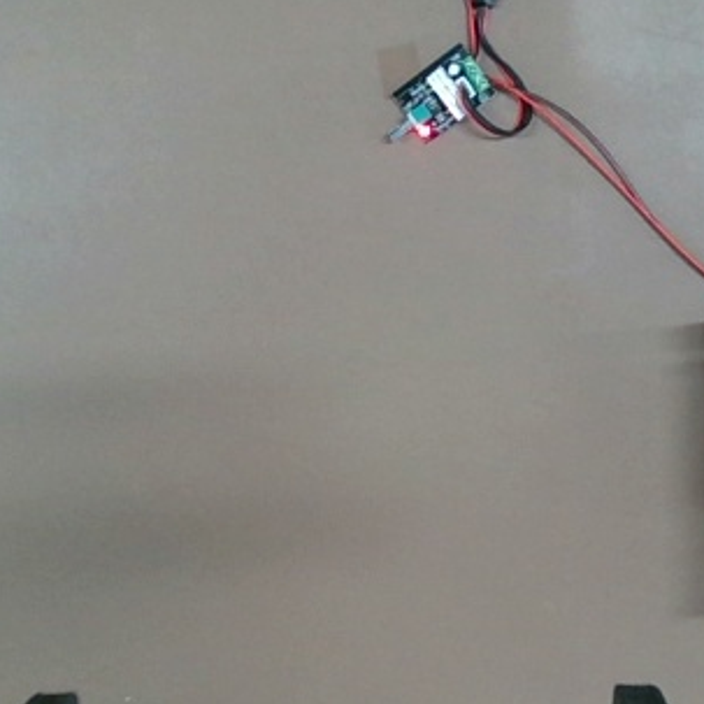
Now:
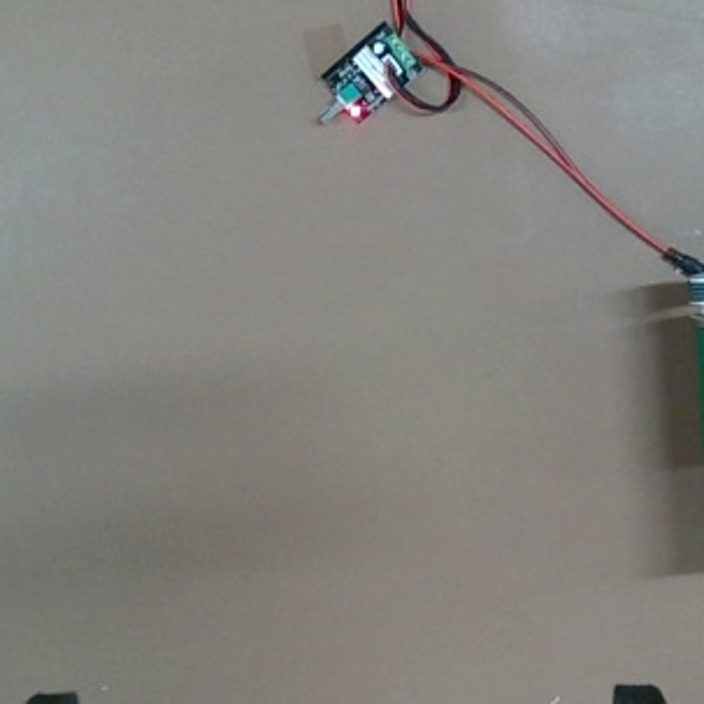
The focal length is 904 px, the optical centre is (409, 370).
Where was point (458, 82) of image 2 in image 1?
[530, 108]
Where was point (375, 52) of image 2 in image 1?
[449, 73]
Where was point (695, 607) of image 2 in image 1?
out of view
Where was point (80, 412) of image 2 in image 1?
[124, 417]
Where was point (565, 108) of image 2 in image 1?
[635, 140]
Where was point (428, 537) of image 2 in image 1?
[468, 564]
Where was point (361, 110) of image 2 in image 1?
[430, 130]
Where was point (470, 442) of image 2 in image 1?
[517, 470]
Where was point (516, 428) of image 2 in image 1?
[565, 458]
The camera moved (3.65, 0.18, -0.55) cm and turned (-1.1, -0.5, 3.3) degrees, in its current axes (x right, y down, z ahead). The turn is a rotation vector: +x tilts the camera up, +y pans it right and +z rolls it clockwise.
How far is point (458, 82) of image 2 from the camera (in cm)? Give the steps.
In image 1: (530, 108)
Lens distortion: small
Corrected for the turn = (530, 108) rotated by (1.1, 0.5, -3.3) degrees = (523, 82)
Shift in x = 523 - 458 = 65 px
Pixels from centre = 523 - 409 = 114 px
Depth = (focal length × move right - pixels from centre × move ahead) / shift = (904 × 3.65 - 114 × (-0.55)) / 65 = (3299.6 - (-62.7)) / 65 = 3362.3 / 65 = 51.7 cm
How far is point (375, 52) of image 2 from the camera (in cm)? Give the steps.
In image 1: (449, 73)
Lens distortion: small
Corrected for the turn = (449, 73) rotated by (1.1, 0.5, -3.3) degrees = (439, 51)
Shift in x = 439 - 375 = 64 px
Pixels from centre = 439 - 409 = 30 px
Depth = (focal length × move right - pixels from centre × move ahead) / shift = (904 × 3.65 - 30 × (-0.55)) / 64 = (3299.6 - (-16.5)) / 64 = 3316.1 / 64 = 51.8 cm
